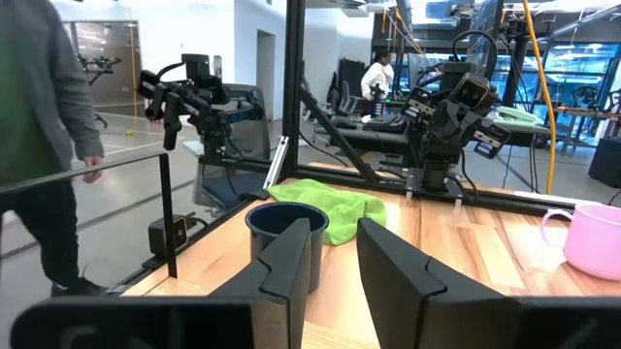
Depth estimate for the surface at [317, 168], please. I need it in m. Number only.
0.87
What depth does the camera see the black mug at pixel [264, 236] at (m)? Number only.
0.34
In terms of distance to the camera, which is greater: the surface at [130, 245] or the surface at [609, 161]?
surface at [609, 161]
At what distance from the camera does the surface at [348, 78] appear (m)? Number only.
4.52
